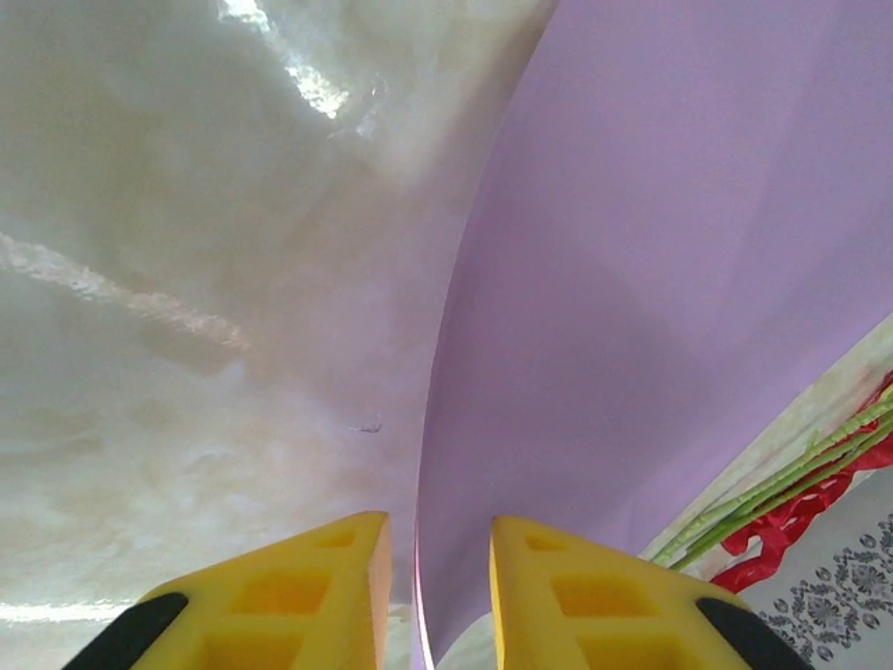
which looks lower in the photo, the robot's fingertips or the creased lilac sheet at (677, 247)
the robot's fingertips

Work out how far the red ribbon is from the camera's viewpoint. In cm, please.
40.9 cm

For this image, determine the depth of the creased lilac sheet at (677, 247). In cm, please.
15.5 cm

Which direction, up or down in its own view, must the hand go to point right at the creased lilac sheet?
up

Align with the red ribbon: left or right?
right

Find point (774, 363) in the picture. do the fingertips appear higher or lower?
lower

